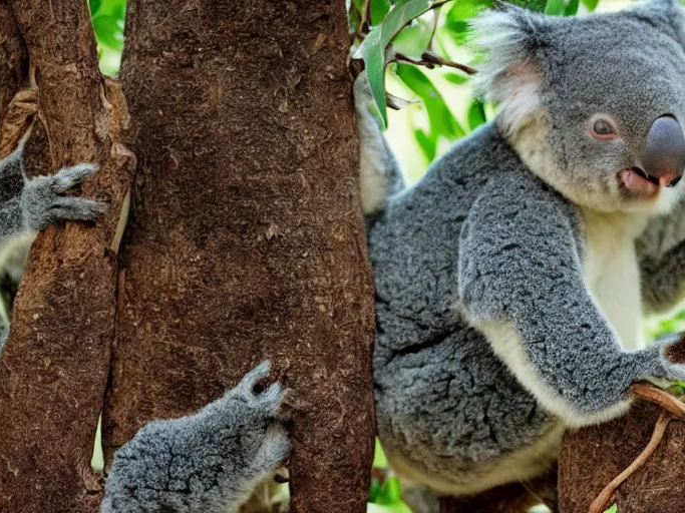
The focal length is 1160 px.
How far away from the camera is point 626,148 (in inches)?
127

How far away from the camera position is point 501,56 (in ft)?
11.3

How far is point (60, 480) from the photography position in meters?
2.79

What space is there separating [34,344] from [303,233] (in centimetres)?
76

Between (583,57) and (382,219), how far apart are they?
80 centimetres

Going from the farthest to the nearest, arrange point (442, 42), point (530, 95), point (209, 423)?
point (442, 42) > point (530, 95) > point (209, 423)

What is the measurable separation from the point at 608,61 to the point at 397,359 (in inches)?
40.3

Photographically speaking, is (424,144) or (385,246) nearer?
(385,246)

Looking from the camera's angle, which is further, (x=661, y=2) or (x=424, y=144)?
(x=424, y=144)

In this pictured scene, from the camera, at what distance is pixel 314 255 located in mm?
3060

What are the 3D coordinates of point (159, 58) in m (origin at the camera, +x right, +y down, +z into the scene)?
(-0.50, -0.54, 3.14)

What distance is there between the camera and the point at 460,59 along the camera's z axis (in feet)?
13.1

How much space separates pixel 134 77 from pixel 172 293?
62 cm

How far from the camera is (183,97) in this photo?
10.2ft

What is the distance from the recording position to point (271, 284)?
3.03 m

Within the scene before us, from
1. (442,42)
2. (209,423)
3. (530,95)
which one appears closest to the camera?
(209,423)

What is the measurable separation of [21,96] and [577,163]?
1531 millimetres

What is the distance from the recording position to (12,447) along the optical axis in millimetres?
2801

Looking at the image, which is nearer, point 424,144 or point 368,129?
point 368,129

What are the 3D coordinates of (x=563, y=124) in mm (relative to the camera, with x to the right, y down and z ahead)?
(622, -373, 3340)

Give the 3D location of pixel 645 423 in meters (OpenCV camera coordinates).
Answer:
(0.74, 0.41, 2.89)

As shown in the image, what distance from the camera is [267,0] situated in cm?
310

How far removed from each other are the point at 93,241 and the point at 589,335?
4.21 ft
